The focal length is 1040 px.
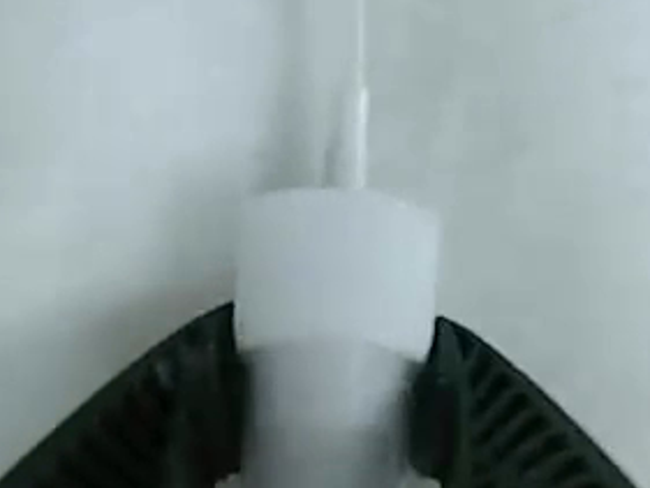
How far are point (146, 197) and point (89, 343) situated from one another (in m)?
0.022

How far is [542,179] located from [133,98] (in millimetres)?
60

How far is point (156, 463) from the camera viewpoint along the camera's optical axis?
109 millimetres

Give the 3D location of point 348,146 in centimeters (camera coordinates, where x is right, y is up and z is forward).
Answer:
(0.3, 1.4, 14.5)

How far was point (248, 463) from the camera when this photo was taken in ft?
0.406

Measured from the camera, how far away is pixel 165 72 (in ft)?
0.507

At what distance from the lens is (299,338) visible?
0.120 metres

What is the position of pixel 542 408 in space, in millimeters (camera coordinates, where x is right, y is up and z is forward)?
(23, -18, 110)

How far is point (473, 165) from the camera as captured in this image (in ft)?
0.487

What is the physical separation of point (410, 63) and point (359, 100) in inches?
0.41

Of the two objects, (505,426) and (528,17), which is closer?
(505,426)

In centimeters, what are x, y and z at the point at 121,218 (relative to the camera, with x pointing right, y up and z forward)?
(-2.8, 0.4, 14.8)

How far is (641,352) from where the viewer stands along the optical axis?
0.139 metres

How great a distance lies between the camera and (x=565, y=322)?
0.140 meters

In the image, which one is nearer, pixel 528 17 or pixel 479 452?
pixel 479 452

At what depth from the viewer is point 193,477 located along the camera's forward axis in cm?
11.4

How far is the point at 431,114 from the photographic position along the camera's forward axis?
0.151m

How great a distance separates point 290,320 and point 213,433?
0.016 meters

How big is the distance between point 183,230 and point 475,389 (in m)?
0.051
